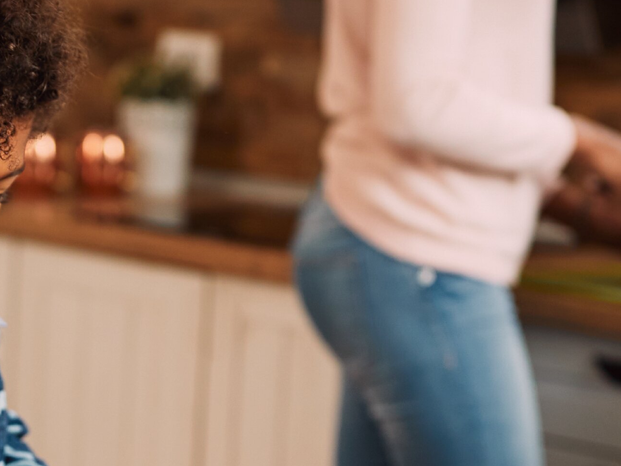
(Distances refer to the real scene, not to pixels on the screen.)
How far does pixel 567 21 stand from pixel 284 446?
79 centimetres

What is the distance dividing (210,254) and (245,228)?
0.73ft

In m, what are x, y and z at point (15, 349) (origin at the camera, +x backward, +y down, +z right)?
(-3.06, 0.19, -0.49)

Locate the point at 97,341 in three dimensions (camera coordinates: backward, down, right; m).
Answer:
(-2.94, 0.17, -0.34)

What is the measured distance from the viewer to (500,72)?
7.14ft

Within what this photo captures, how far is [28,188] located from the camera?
331 centimetres

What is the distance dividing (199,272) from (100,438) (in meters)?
0.35

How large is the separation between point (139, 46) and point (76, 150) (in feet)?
0.77

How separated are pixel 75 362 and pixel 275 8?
0.80 m

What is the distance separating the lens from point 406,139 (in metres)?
2.05

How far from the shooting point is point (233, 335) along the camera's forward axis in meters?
2.79

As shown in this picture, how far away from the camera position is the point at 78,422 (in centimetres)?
299

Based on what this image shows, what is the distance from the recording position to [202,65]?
3433 mm

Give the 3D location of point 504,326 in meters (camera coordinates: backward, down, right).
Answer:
(-2.15, 0.11, 0.22)

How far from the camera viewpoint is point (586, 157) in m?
2.23

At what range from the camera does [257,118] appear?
343 cm

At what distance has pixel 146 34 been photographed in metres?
3.55

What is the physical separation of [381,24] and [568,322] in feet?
2.08
